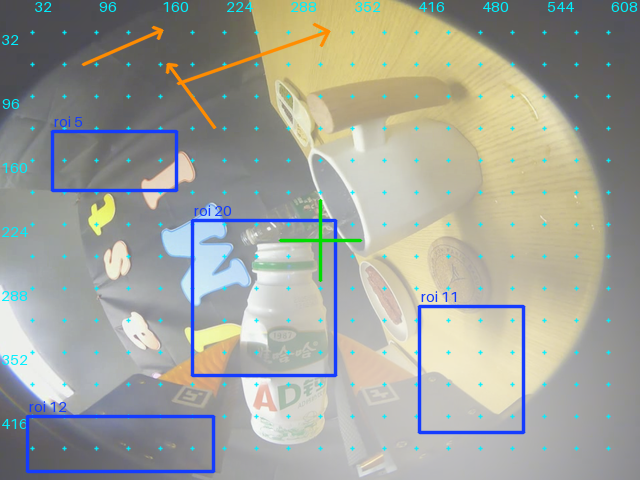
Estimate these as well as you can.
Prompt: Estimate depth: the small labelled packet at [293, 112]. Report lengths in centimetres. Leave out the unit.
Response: 38.6

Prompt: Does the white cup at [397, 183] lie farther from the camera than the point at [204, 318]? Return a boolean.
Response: false

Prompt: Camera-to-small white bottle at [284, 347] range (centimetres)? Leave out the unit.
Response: 9.6

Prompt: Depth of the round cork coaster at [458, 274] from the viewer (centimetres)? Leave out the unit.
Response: 17.5

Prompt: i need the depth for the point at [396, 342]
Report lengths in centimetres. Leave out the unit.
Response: 48.7

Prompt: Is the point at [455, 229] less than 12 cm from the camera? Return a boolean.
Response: false

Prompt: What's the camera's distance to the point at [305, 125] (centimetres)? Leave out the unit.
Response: 37.9

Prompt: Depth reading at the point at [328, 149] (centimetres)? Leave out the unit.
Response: 10.4

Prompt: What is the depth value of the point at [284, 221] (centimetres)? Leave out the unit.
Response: 35.3

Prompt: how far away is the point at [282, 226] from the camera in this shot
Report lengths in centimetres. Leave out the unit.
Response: 35.6

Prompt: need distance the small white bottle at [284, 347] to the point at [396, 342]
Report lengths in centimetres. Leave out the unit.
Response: 50.9

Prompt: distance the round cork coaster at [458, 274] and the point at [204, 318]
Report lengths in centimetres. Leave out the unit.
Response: 82.3

